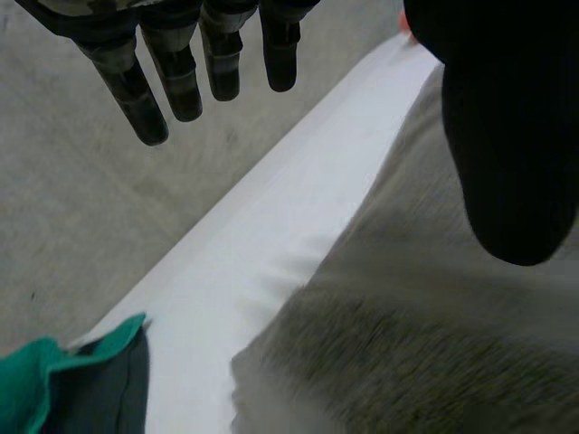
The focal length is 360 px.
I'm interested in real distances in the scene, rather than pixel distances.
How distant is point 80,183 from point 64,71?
0.576 ft

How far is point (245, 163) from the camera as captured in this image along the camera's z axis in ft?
2.327

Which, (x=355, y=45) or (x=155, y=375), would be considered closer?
(x=155, y=375)

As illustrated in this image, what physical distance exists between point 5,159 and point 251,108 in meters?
0.415

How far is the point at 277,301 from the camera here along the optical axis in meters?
0.257

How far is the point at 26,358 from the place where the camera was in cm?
31.5

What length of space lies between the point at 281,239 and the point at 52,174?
16.84 inches

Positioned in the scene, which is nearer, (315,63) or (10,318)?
(10,318)

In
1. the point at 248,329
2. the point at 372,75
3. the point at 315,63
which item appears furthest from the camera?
the point at 315,63

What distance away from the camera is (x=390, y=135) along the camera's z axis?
1.171ft

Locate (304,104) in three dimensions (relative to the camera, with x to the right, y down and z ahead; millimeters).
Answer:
(31, -253, 777)

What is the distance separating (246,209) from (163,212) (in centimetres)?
21.4

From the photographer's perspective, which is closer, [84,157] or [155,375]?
[155,375]

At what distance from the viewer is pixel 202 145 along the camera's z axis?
664mm

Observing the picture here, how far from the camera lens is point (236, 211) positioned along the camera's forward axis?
0.525 metres

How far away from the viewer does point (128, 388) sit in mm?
290

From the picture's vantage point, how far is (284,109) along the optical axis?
29.60 inches

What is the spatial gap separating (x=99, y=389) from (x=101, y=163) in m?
0.391

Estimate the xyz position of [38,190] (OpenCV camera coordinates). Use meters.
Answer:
(-0.385, -0.046, 0.538)

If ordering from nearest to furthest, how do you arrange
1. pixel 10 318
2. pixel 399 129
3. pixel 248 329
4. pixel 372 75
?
pixel 248 329 → pixel 399 129 → pixel 10 318 → pixel 372 75

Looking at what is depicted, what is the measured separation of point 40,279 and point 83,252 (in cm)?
7.0

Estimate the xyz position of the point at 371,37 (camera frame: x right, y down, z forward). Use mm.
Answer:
(200, -451, 871)

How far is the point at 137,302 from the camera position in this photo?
0.510 meters
